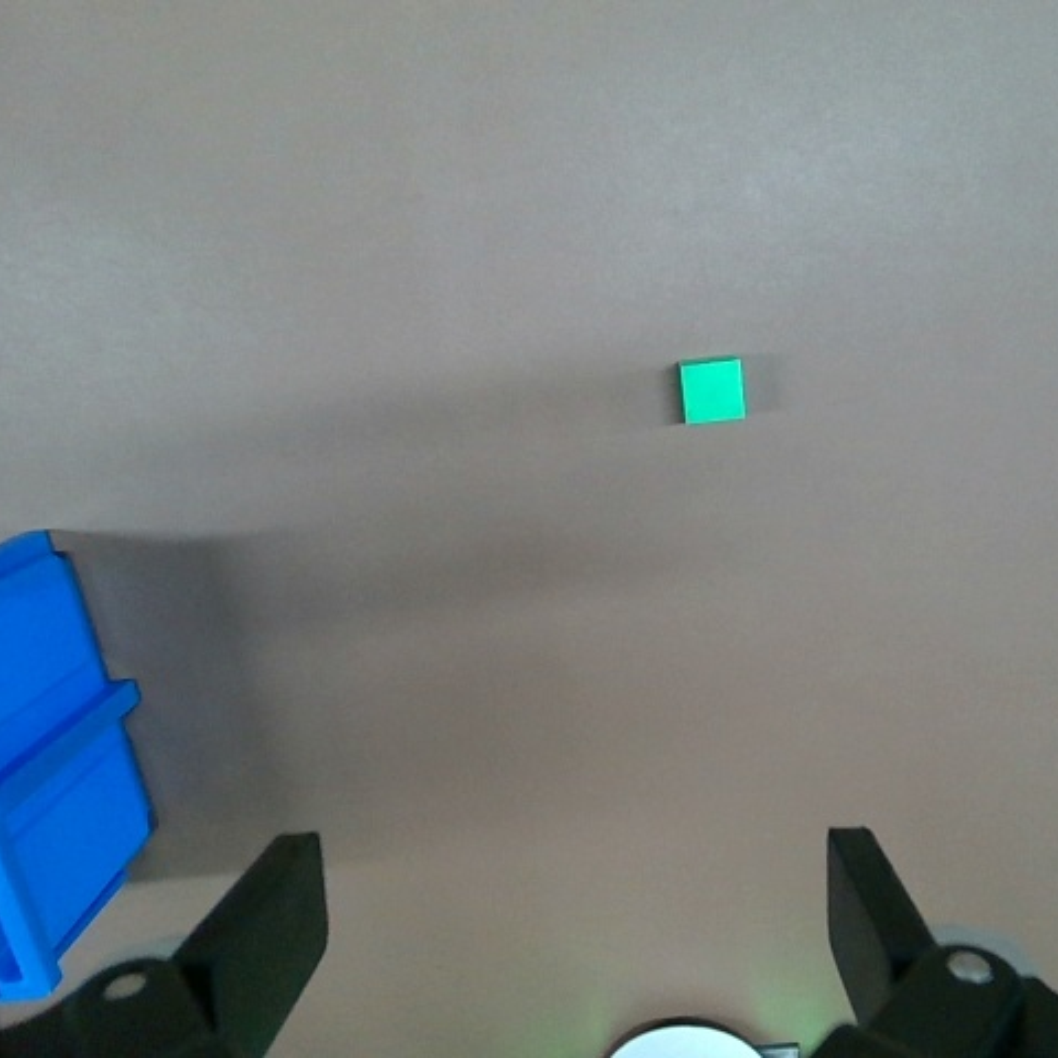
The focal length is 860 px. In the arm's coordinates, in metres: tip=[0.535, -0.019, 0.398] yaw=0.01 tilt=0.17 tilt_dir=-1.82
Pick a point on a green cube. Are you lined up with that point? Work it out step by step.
Green cube: at (710, 391)
Where the gripper would land: (637, 447)
Gap right in the image ≈ 0.044 m
Gap up in the image ≈ 0.041 m
Image right, in the arm's axes = (cos(yaw), sin(yaw)) = (cos(0.01), sin(0.01)) = (1.000, 0.010)
Image up, in the arm's axes = (-sin(yaw), cos(yaw)) = (-0.010, 1.000)
Move = gap right × image right + gap up × image up = 0.044 × (1.000, 0.010) + 0.041 × (-0.010, 1.000) = (0.044, 0.041) m
Target = tip + move = (0.535, -0.019) + (0.044, 0.041) = (0.579, 0.022) m
Distance to move = √(0.044² + 0.041²) = 0.060 m
Lined up (within 0.02 m)? 0.060 ≥ 0.02, so no
